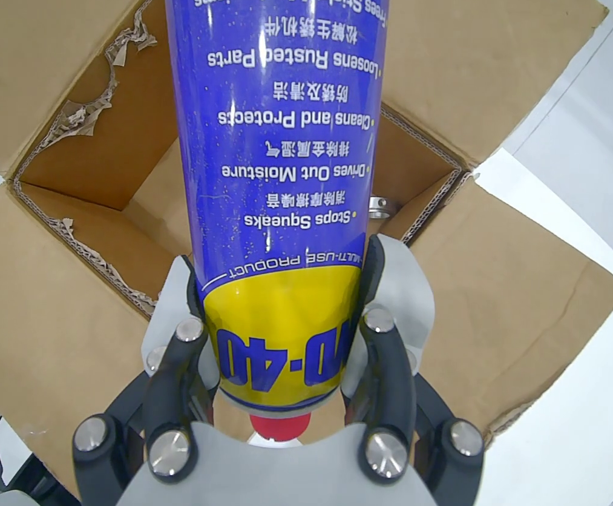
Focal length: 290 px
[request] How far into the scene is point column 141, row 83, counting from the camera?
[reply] 27.2 cm
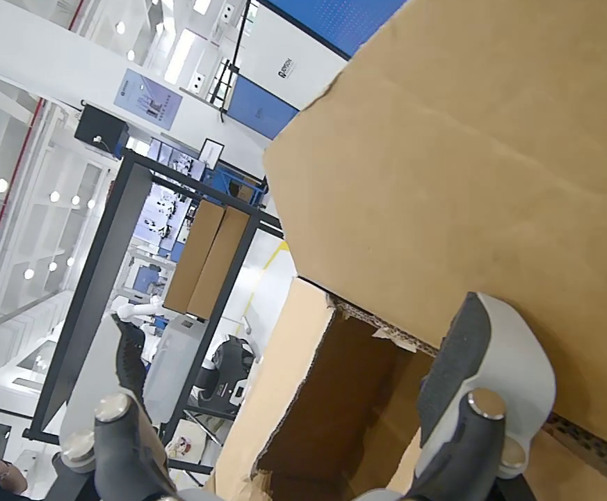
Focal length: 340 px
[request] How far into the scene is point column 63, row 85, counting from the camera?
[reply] 338.6 cm
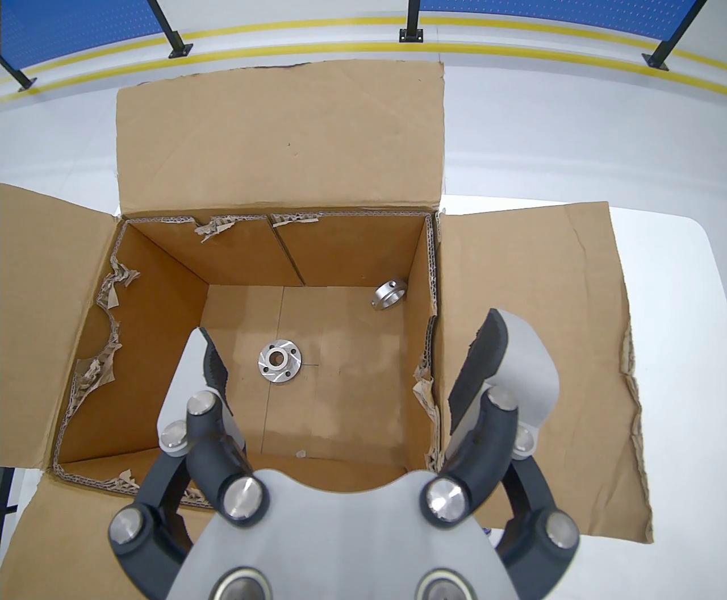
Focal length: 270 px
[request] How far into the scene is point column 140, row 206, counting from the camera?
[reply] 25.1 cm
